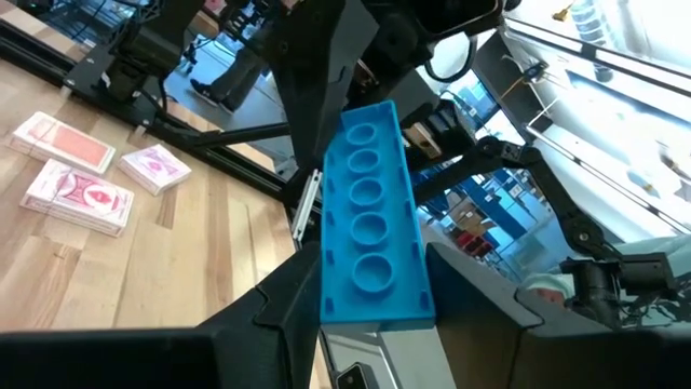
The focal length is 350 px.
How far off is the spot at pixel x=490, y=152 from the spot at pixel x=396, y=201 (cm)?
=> roughly 62.7 cm
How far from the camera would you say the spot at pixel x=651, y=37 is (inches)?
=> roughly 120.2 in
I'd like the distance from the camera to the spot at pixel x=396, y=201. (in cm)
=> roughly 12.3 cm
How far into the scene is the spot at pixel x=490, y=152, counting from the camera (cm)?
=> roughly 68.6 cm
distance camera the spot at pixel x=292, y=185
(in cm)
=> roughly 75.1 cm
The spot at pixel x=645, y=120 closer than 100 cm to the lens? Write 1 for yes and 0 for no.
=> 0
